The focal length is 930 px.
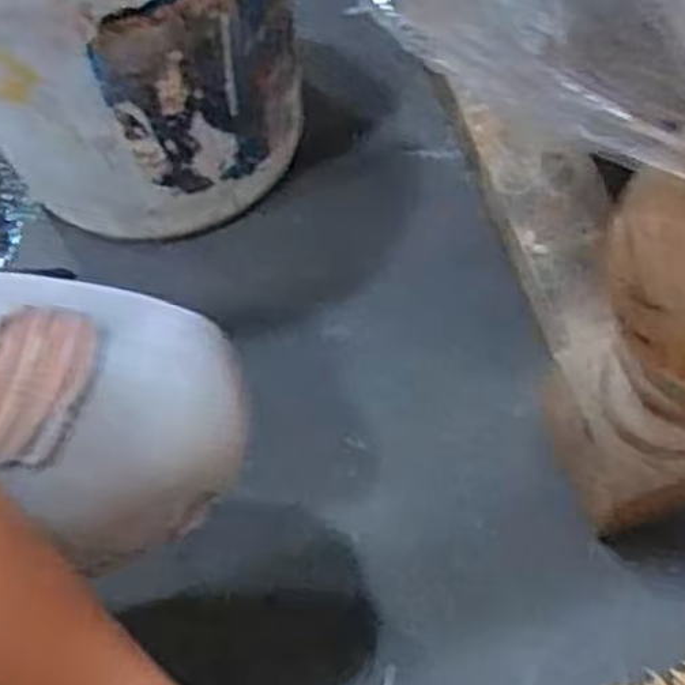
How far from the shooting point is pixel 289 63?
77.2 cm

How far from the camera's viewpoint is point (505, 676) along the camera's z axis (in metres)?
0.660

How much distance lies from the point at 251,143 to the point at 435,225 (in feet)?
0.613

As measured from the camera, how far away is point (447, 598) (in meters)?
0.684

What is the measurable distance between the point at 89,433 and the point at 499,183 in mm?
437

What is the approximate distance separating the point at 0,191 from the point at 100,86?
0.275 metres

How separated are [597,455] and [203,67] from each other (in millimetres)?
391

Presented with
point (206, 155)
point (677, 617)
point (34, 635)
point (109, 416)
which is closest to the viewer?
point (34, 635)

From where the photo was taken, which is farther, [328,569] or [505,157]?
[505,157]

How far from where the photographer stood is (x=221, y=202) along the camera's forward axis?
0.820 metres

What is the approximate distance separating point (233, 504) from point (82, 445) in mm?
281

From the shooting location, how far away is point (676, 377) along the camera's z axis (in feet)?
1.554

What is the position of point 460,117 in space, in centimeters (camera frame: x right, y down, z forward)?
(11.1, -20.8, 84.6)

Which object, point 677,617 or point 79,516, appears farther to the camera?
point 677,617

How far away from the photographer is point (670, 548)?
67.6cm

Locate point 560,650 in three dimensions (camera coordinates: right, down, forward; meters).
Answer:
(0.157, 0.218, 0.663)

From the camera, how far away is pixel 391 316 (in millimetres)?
815

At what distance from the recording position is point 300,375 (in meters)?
0.779

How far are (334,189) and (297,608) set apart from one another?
1.295ft

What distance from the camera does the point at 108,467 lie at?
1.531 ft

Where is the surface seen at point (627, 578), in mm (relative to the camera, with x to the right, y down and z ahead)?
(210, 173, 675)

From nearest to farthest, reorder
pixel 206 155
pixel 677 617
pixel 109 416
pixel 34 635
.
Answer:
pixel 34 635
pixel 109 416
pixel 677 617
pixel 206 155
